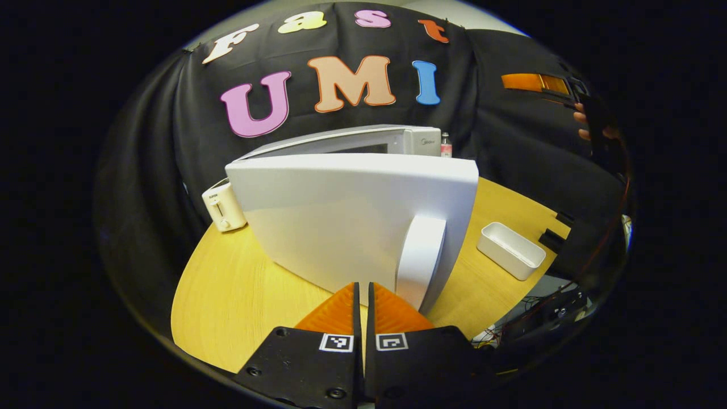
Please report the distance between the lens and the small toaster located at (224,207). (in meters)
It's roughly 0.417 meters from the lens.
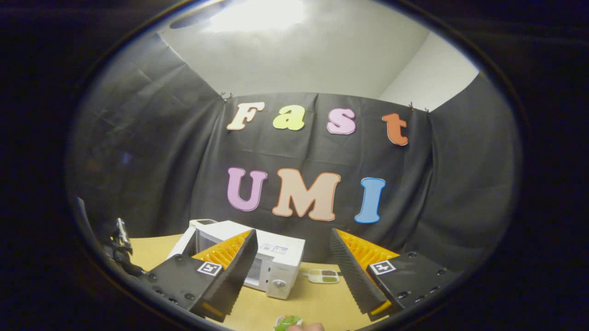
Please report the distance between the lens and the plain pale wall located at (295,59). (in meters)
It's roughly 1.563 meters from the lens.
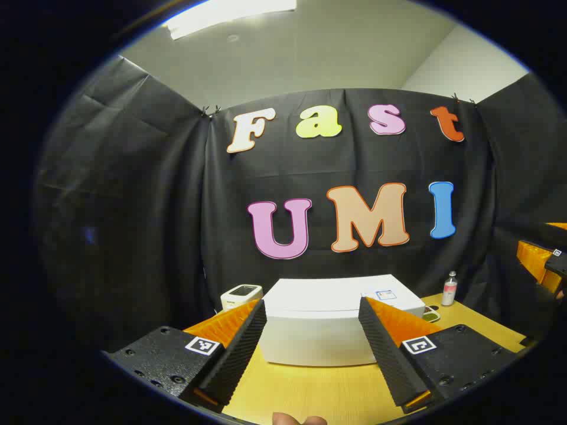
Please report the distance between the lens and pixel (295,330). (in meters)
It's roughly 0.324 meters from the lens.
